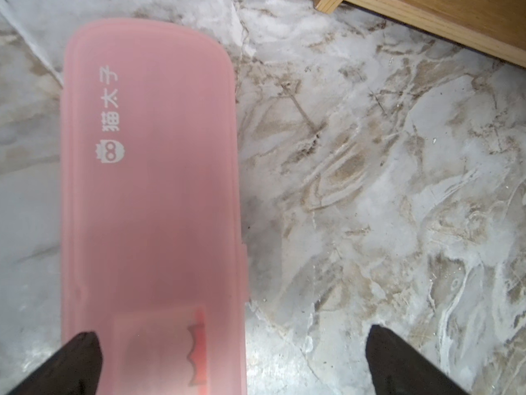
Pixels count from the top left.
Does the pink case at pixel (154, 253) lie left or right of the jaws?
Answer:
left
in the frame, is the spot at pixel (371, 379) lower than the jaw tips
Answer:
yes
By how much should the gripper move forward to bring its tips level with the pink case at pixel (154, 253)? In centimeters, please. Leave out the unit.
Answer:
3
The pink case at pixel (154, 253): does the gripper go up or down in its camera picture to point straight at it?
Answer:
up
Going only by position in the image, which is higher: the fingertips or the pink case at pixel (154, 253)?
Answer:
the pink case at pixel (154, 253)
